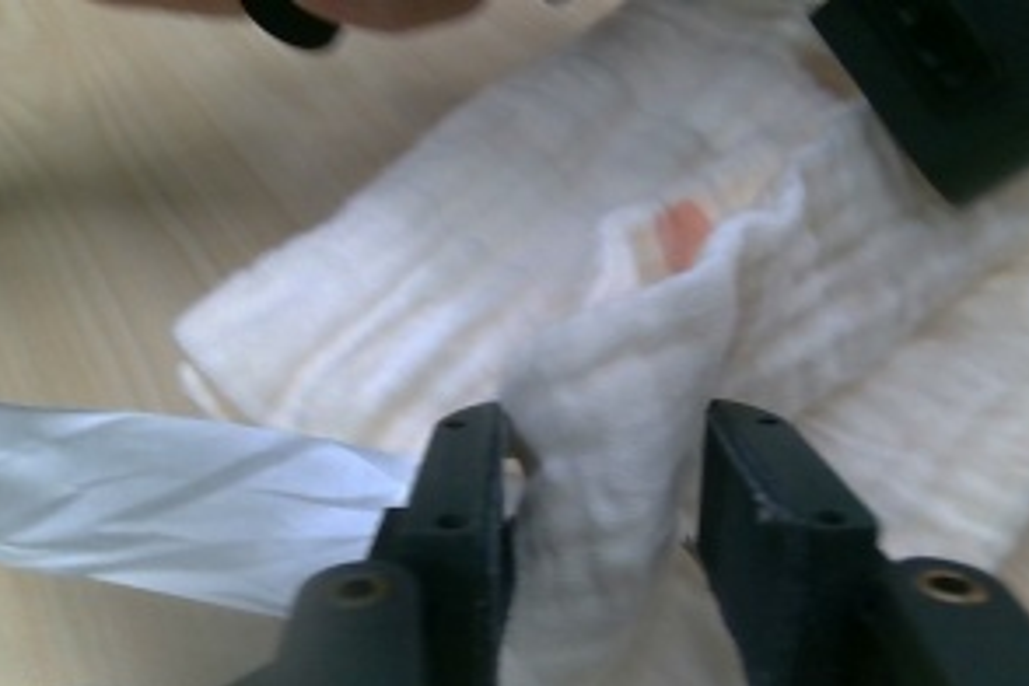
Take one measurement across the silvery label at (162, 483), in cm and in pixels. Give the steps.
Real span ≈ 3.3 cm
Endpoints: (145, 590), (174, 417)
Apparent span = √((174 - 145)² + (590 - 417)²) = 175 px
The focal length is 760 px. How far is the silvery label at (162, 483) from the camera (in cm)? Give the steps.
Distance = focal length · real span / apparent span = 760 · 3.3 / 175 = 14.3 cm
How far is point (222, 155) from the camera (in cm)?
20.6
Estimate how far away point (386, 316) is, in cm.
16.3
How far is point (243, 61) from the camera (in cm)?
23.1
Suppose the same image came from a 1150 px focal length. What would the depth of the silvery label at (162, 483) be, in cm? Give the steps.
Distance = focal length · real span / apparent span = 1150 · 3.3 / 175 = 21.7 cm
